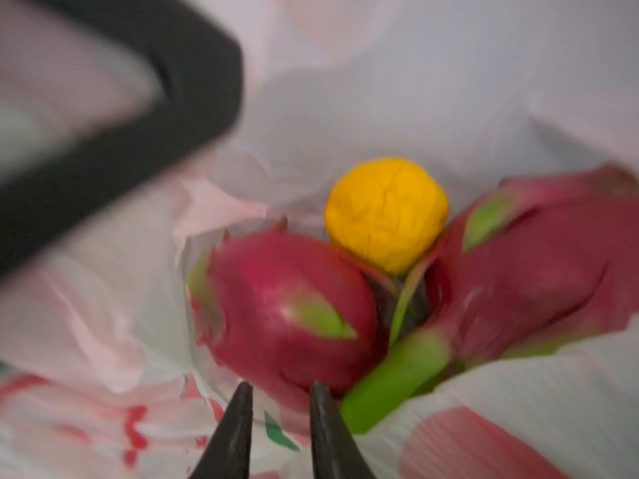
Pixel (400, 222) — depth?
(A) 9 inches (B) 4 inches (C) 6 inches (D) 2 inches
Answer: (C)
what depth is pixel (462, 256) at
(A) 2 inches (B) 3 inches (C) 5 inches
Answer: (C)
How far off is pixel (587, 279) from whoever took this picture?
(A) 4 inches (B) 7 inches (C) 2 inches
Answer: (A)
